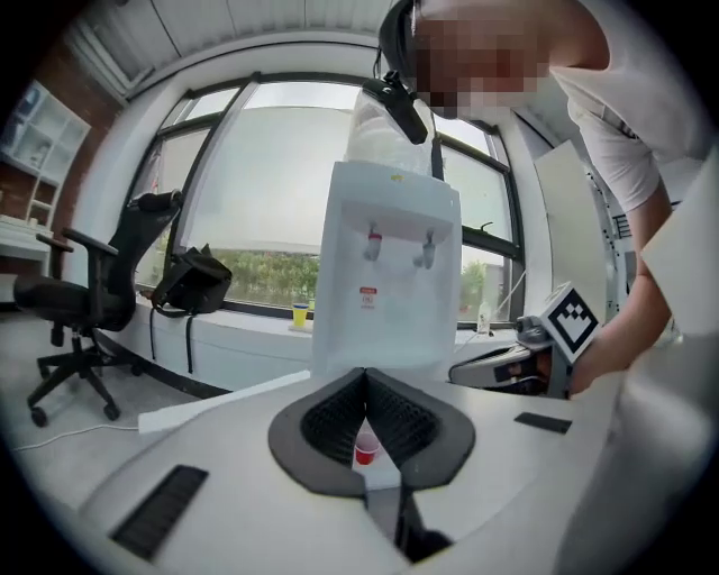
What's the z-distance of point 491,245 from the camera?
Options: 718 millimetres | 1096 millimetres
1096 millimetres

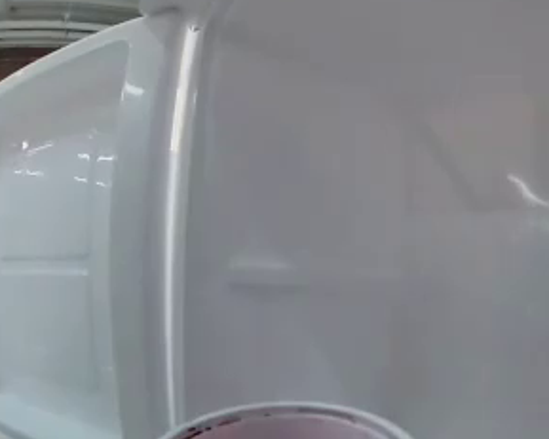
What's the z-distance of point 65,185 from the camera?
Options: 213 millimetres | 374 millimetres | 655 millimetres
213 millimetres

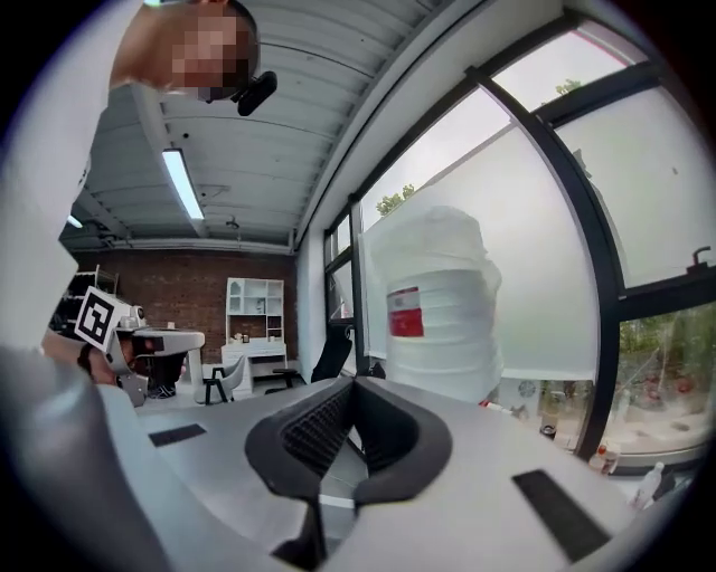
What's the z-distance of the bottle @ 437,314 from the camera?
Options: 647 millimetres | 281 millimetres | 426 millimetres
281 millimetres

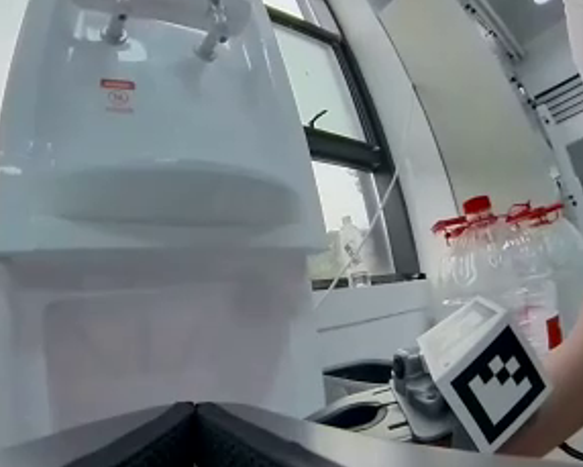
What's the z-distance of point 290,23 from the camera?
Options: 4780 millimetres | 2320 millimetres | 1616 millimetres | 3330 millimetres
1616 millimetres

